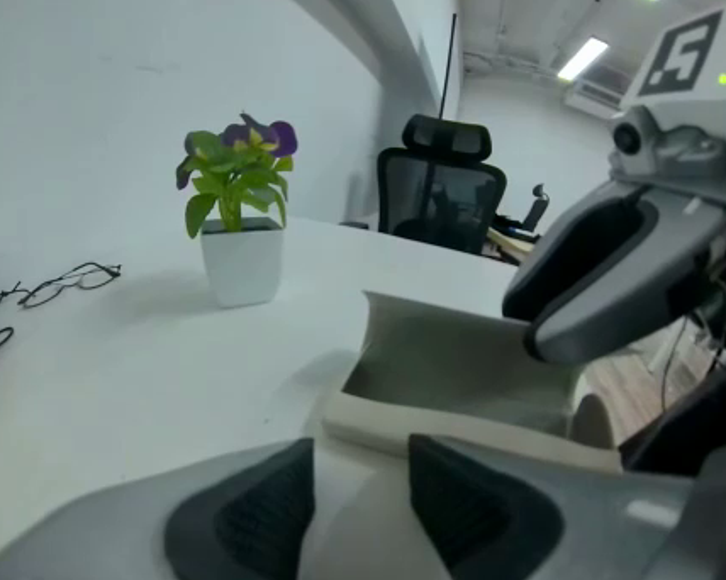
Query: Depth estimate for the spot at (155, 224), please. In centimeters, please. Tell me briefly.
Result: From where the picture was taken, the spot at (155, 224) is about 34.8 centimeters away.
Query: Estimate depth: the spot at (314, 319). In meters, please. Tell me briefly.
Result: The spot at (314, 319) sits 0.207 meters from the camera.
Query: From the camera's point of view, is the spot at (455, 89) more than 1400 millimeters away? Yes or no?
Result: yes
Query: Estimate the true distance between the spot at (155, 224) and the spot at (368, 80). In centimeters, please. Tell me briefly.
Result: distance from the spot at (155, 224) to the spot at (368, 80) is roughly 98.7 centimeters
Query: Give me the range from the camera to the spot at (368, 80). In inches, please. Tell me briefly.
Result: The z-distance from the camera to the spot at (368, 80) is 35.2 inches.
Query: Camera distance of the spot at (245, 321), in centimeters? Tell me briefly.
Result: In this image, the depth of the spot at (245, 321) is roughly 19.1 centimeters.
